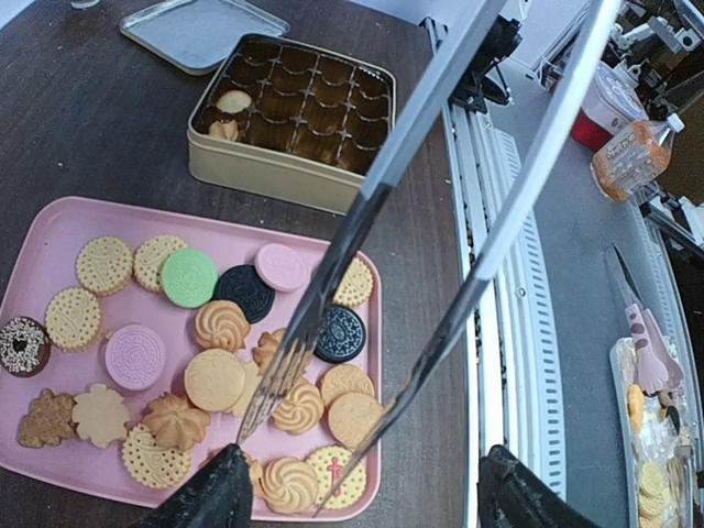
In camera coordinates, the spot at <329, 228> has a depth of 33.5 cm.
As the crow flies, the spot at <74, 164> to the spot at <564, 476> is 57.6 cm.
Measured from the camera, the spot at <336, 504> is 23.0 cm away.
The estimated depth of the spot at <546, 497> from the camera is 6.0 cm.
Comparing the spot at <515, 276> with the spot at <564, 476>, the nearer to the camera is the spot at <564, 476>.
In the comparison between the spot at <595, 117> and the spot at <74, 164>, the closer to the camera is the spot at <74, 164>.
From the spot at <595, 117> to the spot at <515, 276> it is 44.2 cm.
